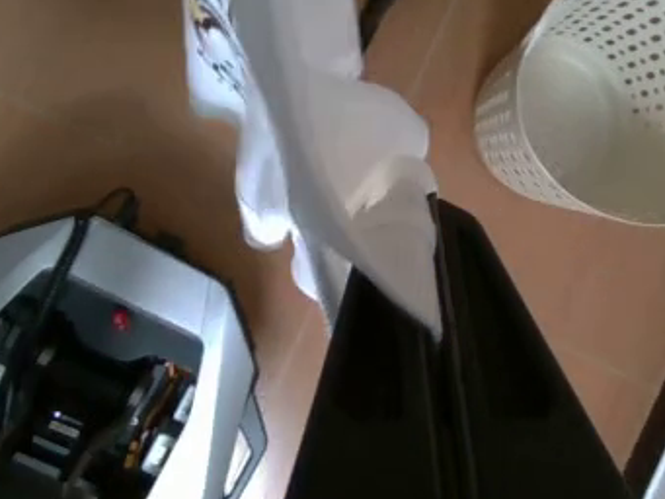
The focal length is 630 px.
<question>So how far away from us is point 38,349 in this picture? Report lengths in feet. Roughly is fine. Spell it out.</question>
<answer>four feet</answer>
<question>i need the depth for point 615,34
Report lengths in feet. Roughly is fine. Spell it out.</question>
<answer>four feet</answer>
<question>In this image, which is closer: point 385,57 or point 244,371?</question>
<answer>point 244,371</answer>
